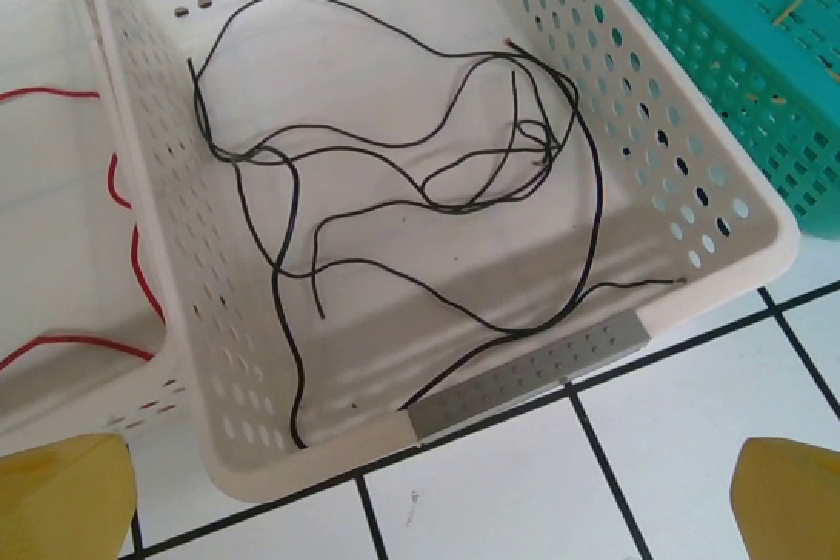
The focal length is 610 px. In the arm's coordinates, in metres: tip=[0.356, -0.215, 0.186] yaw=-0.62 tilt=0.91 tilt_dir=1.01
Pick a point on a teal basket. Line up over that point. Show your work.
Teal basket: at (834, 148)
Going straight down, the gripper lands at: (461, 509)
Error right in the picture ≈ 0.134 m
Error up in the picture ≈ 0.110 m
Picture right, in the arm's axes = (cos(yaw), sin(yaw)) = (cos(-0.62), sin(-0.62)) = (0.814, -0.581)
Picture up, in the arm's axes = (-sin(yaw), cos(yaw)) = (0.581, 0.814)
Move = error right * picture right + error up * picture up = 0.134 * (0.814, -0.581) + 0.110 * (0.581, 0.814) = (0.173, 0.012) m
Goal = tip + move = (0.356, -0.215) + (0.173, 0.012) = (0.529, -0.203) m
Distance to move = sqrt(0.173^2 + 0.012^2) = 0.173 m
Already lined up (within 0.02 m)? 0.173 >= 0.02, so no
